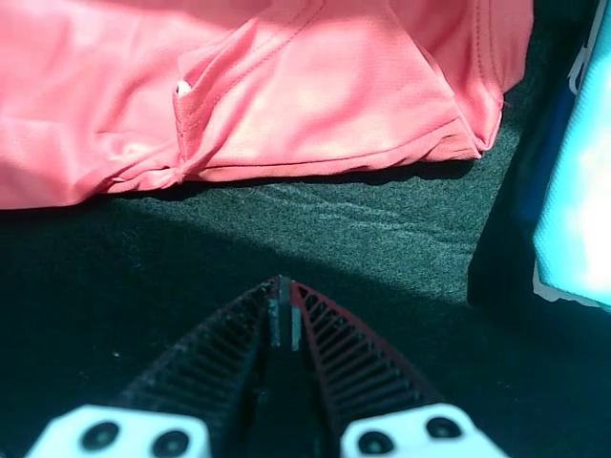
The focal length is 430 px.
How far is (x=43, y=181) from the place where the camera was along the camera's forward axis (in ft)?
0.788

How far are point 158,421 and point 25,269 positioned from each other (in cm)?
24.5

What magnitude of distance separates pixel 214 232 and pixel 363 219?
0.293ft

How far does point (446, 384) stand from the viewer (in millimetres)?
273

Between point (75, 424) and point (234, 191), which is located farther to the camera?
point (234, 191)

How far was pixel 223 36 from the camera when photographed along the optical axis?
21.8 cm

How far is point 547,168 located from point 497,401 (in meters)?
0.151

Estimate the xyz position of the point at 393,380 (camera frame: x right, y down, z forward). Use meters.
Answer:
(0.019, 0.033, 0.091)

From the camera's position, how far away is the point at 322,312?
120mm

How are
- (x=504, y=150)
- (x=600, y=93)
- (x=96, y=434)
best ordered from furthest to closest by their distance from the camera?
(x=504, y=150) > (x=600, y=93) > (x=96, y=434)

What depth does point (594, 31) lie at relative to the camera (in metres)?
0.199

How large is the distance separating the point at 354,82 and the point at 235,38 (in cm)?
6.1

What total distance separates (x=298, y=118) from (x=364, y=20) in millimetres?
54

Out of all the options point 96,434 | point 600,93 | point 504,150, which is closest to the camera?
point 96,434

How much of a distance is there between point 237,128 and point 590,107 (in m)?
0.162

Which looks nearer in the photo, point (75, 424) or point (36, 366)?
point (75, 424)

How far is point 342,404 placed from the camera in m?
0.084

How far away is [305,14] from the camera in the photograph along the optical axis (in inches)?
8.03

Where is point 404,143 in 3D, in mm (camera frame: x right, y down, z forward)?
(52, -39, 216)

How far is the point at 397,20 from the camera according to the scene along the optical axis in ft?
0.629

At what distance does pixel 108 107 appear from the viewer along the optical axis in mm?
236

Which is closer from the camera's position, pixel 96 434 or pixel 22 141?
pixel 96 434

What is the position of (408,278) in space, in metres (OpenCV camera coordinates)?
(0.065, 0.034, 0.261)
